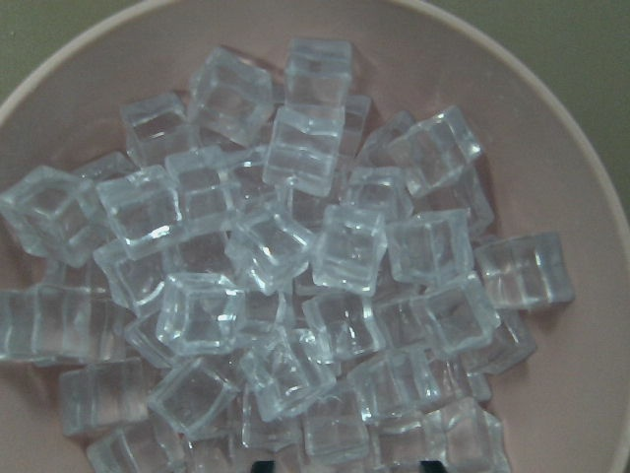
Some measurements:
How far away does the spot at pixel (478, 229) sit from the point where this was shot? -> 17.3 centimetres
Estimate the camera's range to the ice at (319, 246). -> 16.3 centimetres
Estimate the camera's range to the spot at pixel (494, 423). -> 16.7 centimetres
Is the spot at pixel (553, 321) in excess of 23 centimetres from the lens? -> no
